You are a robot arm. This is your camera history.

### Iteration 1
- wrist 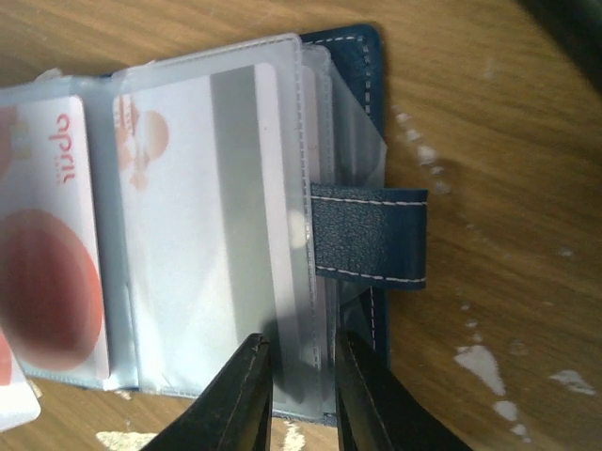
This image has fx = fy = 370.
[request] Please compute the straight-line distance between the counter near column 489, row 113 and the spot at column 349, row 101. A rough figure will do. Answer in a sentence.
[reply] That's roughly 32 millimetres.
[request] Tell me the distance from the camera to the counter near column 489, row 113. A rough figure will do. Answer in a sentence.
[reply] Its depth is about 83 millimetres.

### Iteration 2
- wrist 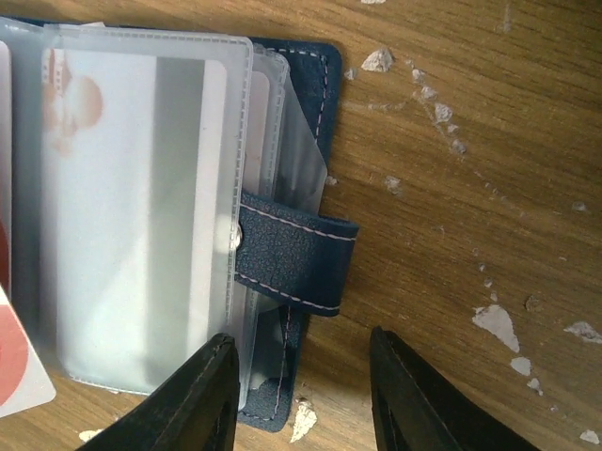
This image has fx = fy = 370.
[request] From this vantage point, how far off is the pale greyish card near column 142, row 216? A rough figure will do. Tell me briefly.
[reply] Close to 89 millimetres.
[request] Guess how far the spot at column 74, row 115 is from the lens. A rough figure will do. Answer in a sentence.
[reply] The camera is 88 millimetres from the spot at column 74, row 115.
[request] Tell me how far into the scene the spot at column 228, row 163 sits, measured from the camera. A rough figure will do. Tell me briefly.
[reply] Roughly 82 millimetres.

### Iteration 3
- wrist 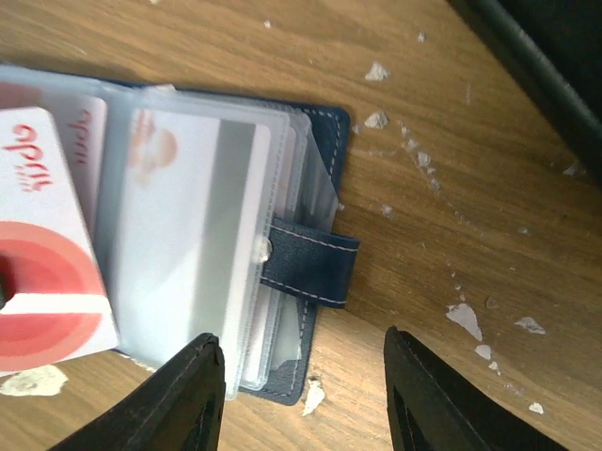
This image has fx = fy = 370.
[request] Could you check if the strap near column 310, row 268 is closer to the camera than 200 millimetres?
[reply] yes

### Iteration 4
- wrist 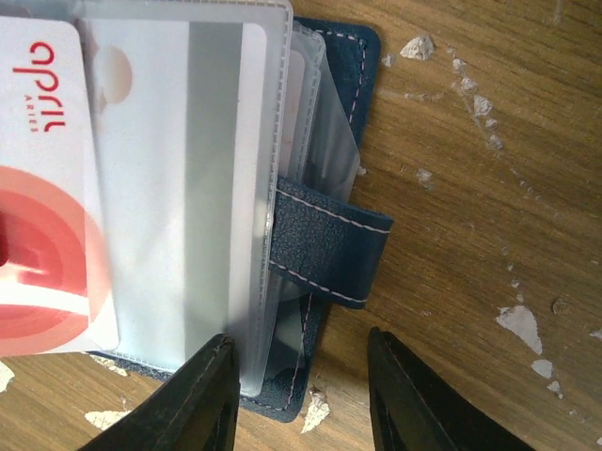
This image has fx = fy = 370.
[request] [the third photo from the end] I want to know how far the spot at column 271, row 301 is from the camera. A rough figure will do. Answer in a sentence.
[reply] I'd say 97 millimetres.
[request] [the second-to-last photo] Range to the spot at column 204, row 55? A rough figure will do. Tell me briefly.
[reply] Estimated at 129 millimetres.
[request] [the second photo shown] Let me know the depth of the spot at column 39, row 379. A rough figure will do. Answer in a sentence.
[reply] It's 99 millimetres away.
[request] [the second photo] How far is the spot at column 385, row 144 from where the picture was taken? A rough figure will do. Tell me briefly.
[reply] Estimated at 89 millimetres.
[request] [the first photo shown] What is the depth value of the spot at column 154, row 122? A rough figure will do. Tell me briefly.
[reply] 98 millimetres from the camera.
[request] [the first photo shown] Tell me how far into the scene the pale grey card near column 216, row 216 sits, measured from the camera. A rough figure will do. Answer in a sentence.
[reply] I'd estimate 94 millimetres.
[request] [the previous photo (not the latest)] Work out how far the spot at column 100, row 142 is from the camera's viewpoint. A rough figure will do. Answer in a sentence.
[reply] It's roughly 124 millimetres from the lens.
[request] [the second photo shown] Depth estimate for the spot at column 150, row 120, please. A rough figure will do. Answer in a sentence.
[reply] It's about 84 millimetres away.
